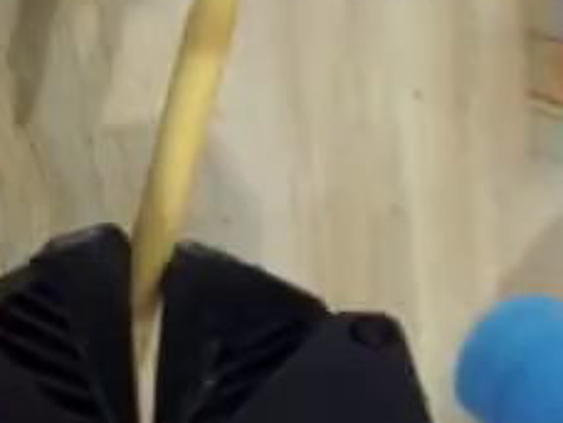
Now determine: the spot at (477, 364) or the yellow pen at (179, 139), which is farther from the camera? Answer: The spot at (477, 364)
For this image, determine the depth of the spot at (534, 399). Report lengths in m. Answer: 0.432 metres
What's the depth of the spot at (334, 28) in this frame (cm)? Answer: 37.5 centimetres
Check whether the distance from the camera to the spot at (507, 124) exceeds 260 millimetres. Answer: Yes
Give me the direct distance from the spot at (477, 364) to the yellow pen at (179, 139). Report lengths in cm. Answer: 30.8 centimetres
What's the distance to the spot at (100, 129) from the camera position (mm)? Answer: 347 millimetres
